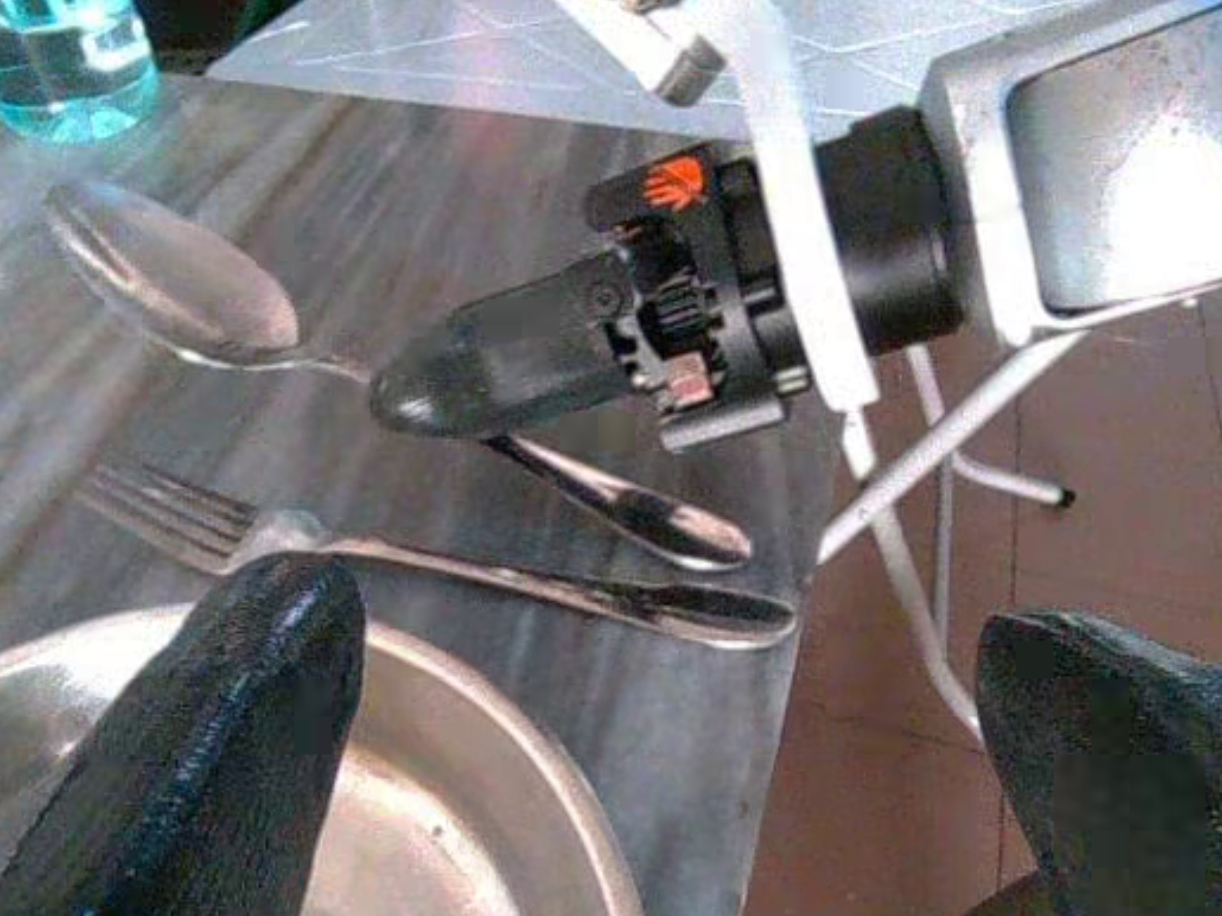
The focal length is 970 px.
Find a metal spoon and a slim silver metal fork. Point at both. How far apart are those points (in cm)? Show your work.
Metal spoon: at (167, 274), depth: about 23.8 cm
Slim silver metal fork: at (200, 528), depth: about 24.2 cm
Difference across the image: about 6.3 cm
Depth difference = 24.2 - 23.8 = 0.4 cm
Distance = sqrt(difference across the image^2 + depth difference^2) = sqrt(6.3^2 + 0.4^2) = 6.3 cm
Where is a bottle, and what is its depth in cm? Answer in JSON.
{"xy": [62, 65], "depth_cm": 37.3}
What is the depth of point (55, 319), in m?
0.31
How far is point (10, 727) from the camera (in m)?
0.18
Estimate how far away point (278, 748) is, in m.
0.08
